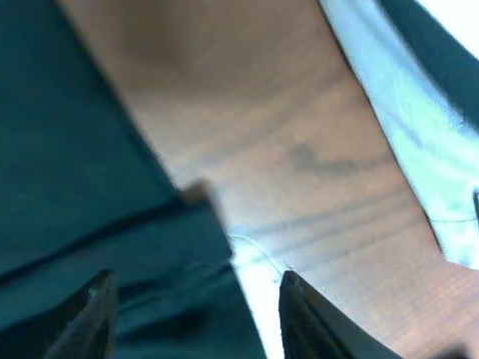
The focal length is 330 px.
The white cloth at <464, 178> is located 18.5 centimetres from the end effector's fingertips.
